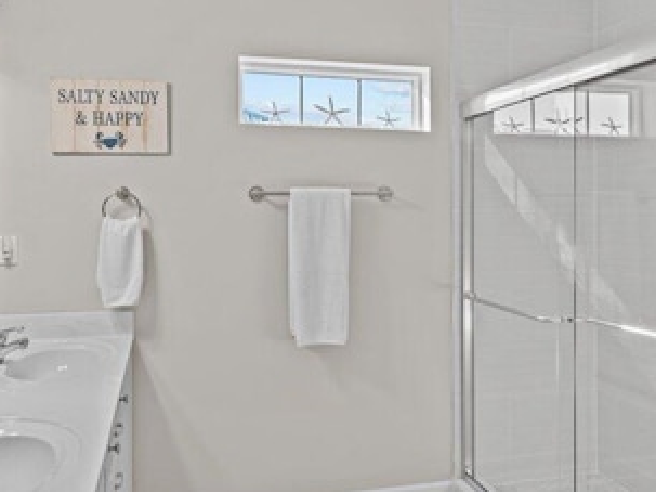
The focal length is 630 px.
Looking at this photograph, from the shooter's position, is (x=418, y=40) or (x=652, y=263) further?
(x=418, y=40)

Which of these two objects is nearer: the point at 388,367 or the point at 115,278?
the point at 115,278

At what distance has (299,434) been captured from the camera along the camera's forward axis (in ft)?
8.64

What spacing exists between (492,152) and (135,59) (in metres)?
1.48

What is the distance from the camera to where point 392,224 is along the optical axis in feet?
8.83

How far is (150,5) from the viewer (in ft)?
7.80

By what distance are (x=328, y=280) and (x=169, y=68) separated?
1030 millimetres

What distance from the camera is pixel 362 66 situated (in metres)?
2.60

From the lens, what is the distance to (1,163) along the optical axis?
2258 millimetres

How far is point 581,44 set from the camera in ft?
9.60

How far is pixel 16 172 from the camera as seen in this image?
7.46 ft

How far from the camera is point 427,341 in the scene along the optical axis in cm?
277

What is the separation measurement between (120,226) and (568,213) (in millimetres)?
1648

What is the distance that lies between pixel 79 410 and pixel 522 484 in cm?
187

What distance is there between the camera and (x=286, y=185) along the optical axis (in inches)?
100

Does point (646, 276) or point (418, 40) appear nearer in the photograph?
point (646, 276)

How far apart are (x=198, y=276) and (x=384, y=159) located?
2.98 ft

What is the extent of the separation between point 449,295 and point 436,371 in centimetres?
33

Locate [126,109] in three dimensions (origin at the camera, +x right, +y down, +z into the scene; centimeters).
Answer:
(-77, -52, 235)

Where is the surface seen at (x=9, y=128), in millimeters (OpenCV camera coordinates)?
(-1166, -430, 2260)

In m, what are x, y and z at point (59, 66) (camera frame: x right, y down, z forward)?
(-1.00, -0.67, 2.30)
